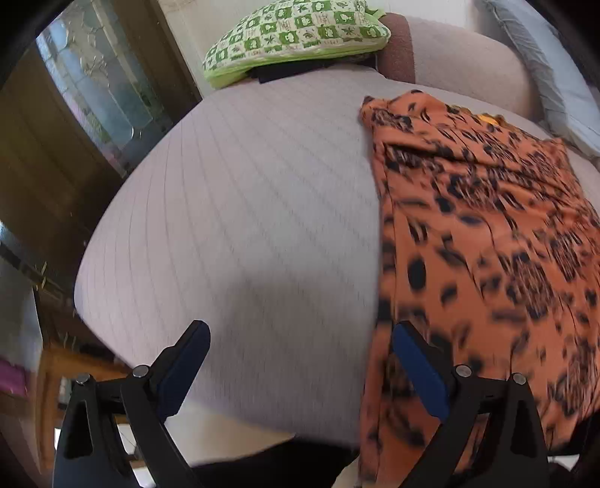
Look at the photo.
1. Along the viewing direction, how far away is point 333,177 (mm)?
Point 333,177 sits about 267 mm away.
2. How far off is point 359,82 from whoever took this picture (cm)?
The depth is 41.5 cm.
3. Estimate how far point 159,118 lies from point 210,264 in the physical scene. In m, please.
About 0.931 m apart.
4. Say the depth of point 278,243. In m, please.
Somewhere near 0.233 m.
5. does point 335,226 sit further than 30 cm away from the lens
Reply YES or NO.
NO
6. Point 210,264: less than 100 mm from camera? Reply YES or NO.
NO
